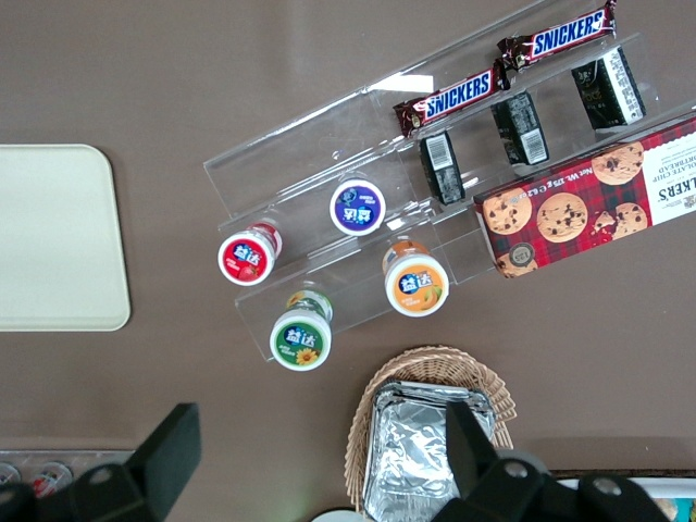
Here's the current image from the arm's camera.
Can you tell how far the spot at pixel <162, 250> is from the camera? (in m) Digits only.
0.586
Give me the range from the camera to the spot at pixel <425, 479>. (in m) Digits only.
0.557
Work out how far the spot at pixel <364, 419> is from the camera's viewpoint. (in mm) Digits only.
599
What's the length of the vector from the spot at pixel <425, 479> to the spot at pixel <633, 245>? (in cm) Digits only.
41.2
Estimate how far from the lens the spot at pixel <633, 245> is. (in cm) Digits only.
58.0
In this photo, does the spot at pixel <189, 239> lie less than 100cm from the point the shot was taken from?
yes
